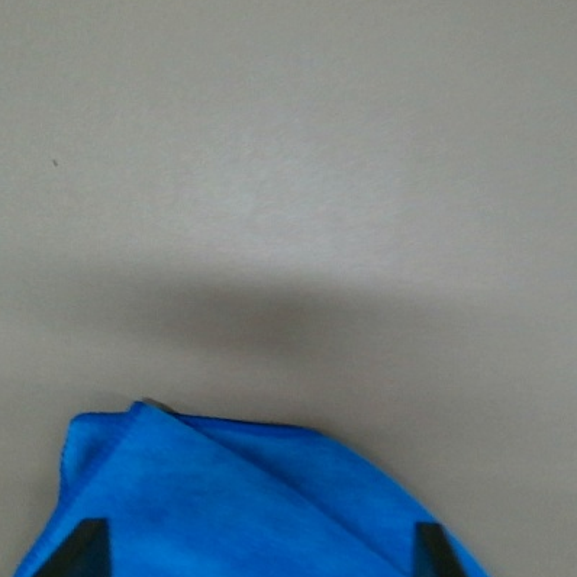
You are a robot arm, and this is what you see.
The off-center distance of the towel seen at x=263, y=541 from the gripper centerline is 0.8 cm to the left.
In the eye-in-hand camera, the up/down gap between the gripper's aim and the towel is 5.6 cm down.
